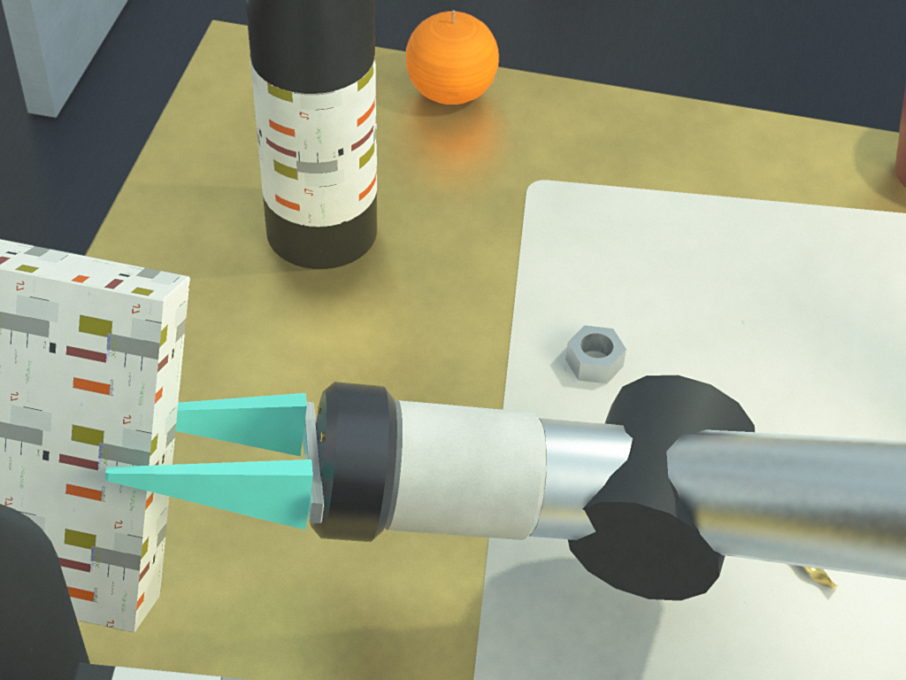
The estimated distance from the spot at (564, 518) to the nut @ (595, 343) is 9.1 inches.
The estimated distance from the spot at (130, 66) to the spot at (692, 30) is 33.8 inches.
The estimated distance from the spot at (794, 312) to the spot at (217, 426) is 16.3 inches.
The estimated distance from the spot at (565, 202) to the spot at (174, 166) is 10.9 inches.
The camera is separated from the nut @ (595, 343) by 38.3 inches.
